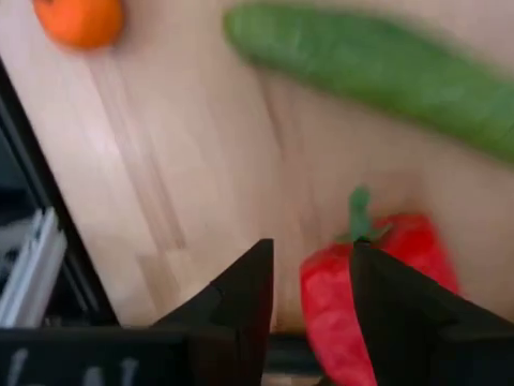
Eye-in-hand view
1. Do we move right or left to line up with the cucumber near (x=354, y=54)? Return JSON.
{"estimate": "right"}
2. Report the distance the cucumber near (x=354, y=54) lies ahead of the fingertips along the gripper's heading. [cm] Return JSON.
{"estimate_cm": 4.9}
